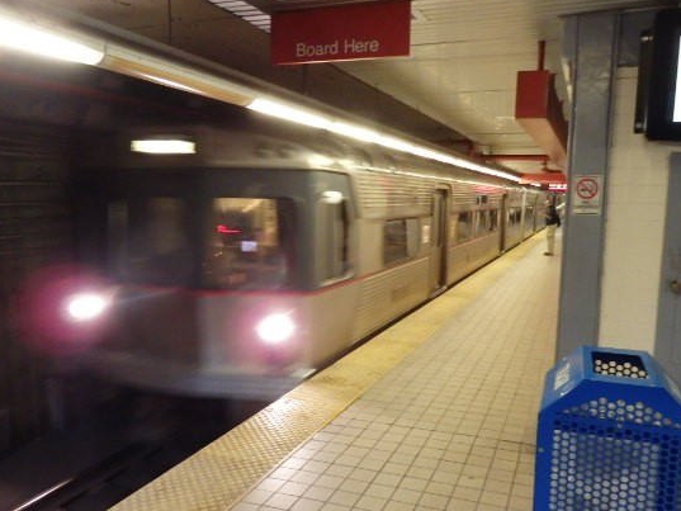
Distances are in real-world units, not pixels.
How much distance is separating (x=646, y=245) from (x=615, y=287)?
0.33 m

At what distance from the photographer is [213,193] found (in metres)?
4.94

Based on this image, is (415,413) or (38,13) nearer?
(38,13)

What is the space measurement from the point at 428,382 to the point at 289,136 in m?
2.54

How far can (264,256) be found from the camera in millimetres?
5099

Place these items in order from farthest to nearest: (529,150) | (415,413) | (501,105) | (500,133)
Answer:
1. (529,150)
2. (500,133)
3. (501,105)
4. (415,413)

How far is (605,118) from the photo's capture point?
3772 millimetres

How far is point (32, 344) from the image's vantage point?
661 cm

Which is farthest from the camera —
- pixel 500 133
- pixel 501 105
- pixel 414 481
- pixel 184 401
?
pixel 500 133

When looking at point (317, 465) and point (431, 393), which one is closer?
point (317, 465)

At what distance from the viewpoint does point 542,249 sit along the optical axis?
60.7 ft

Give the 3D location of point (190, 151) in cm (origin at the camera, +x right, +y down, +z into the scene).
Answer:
(-124, -86, 494)

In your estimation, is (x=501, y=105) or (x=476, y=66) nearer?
(x=476, y=66)

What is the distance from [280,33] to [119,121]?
9.42 ft

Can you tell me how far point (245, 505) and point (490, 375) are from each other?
2.98 metres

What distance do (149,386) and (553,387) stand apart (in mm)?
4036

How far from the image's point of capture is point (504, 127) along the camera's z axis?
11.1m

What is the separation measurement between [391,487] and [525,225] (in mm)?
19880

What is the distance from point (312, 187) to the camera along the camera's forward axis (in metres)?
5.06

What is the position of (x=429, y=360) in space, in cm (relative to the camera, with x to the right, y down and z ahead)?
(91, 108, 598)

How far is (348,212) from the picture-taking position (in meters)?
5.88

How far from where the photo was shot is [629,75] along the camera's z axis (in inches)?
147

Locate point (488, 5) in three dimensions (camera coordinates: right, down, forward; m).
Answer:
(1.01, -1.70, 4.02)
